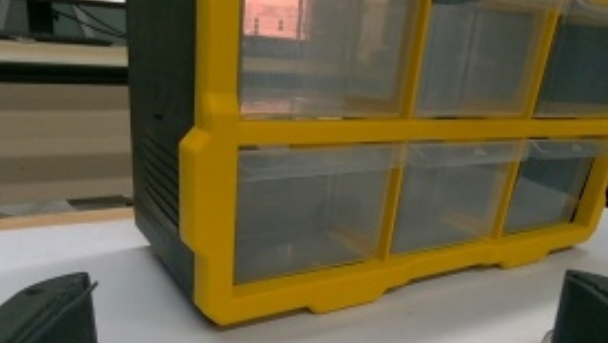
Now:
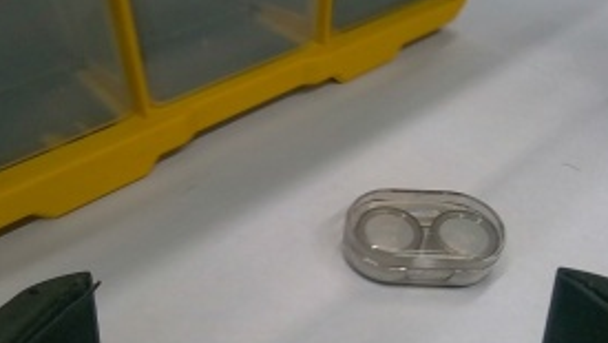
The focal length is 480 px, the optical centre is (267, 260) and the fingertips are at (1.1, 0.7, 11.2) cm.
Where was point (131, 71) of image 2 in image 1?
[386, 231]
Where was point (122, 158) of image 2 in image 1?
[366, 283]
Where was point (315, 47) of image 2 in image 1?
[489, 240]
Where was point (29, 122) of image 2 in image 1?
[303, 252]
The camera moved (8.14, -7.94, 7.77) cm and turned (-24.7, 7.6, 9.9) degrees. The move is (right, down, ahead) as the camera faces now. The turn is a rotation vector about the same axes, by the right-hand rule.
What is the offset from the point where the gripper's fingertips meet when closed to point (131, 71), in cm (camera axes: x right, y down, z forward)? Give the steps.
In image 1: (386, 231)
Lens distortion: small
Without the rotation = (386, 231) rotated by (24.7, -7.6, -9.9) degrees = (304, -10)
Parallax in x = 304 − 131 = 173 px
Pixels from centre = 304 − 267 = 37 px
Depth = (focal length × move right − pixels from centre × move ahead) / parallax = (480 × 8.14 − 37 × 7.77) / 173 = (3907.2 − 287.49) / 173 = 3619.71 / 173 = 20.9 cm
Right of the camera = (x − centre x) × depth / focal length = (131 − 267) × 20.9 / 480 = -5.9 cm
Down from the camera = (y − centre y) × depth / focal length = (71 − 260) × 20.9 / 480 = -8.2 cm
Offset = (right, down, depth) − fingertips = (-5.9, -8.2, 20.9) − (1.1, 0.7, 11.2) = (-7.0, -8.9, 9.7) cm
Between the fingers? no
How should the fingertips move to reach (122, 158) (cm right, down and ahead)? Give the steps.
In image 1: (366, 283)
Lens distortion: small
Without the rotation = (366, 283) rotated by (24.7, -7.6, -9.9) degrees = (289, 55)
Parallax in x = 289 − 122 = 167 px
Pixels from centre = 289 − 267 = 22 px
Depth = (focal length × move right − pixels from centre × move ahead) / parallax = (480 × 8.14 − 22 × 7.77) / 167 = (3907.2 − 170.94) / 167 = 3736.26 / 167 = 22.4 cm
Right of the camera = (x − centre x) × depth / focal length = (122 − 267) × 22.4 / 480 = -6.8 cm
Down from the camera = (y − centre y) × depth / focal length = (158 − 260) × 22.4 / 480 = -4.8 cm
Offset = (right, down, depth) − fingertips = (-6.8, -4.8, 22.4) − (1.1, 0.7, 11.2) = (-7.9, -5.5, 11.2) cm
Between the fingers? no
